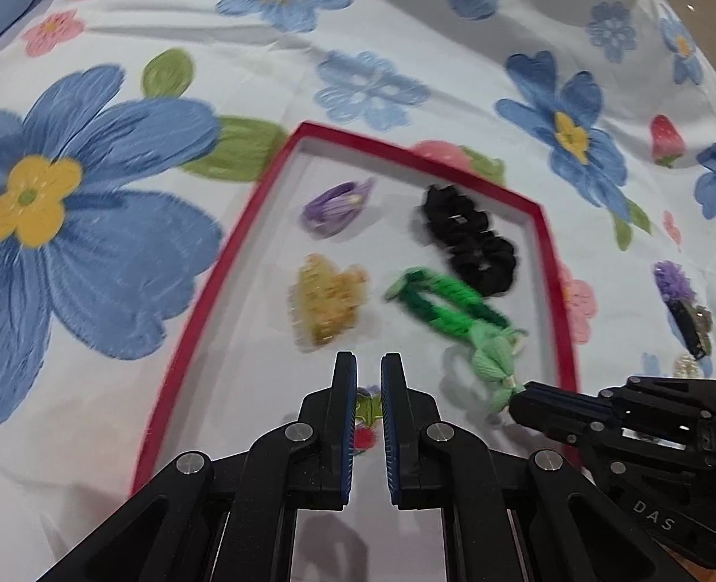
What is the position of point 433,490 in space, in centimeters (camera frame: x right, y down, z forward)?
(1.6, 4.3, 6.6)

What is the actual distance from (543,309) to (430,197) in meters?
0.11

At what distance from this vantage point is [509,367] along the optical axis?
169mm

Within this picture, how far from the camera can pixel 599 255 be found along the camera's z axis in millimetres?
300

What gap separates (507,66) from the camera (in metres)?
0.37

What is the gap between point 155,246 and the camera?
0.17 meters

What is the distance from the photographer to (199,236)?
18.3 centimetres

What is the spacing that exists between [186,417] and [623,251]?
0.44m

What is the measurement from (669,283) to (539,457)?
45.4 cm

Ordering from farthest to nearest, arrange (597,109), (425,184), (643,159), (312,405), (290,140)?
(643,159) > (597,109) > (425,184) > (290,140) > (312,405)

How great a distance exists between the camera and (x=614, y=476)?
91 mm

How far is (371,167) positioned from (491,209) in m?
0.10

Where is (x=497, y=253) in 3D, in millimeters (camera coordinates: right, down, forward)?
(96, -25, 229)

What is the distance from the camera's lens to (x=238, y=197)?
0.674ft

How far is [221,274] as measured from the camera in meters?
0.17

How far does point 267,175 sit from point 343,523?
19.3cm

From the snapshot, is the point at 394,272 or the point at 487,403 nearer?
the point at 487,403

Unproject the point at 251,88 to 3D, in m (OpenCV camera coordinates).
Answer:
(-0.090, -0.169, 0.253)

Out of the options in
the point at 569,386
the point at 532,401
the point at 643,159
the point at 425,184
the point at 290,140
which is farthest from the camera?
the point at 643,159

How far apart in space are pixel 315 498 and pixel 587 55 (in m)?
0.59

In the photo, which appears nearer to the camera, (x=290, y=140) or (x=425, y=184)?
(x=290, y=140)

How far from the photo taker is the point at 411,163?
0.849 feet

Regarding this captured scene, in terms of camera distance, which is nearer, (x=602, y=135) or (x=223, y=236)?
(x=223, y=236)
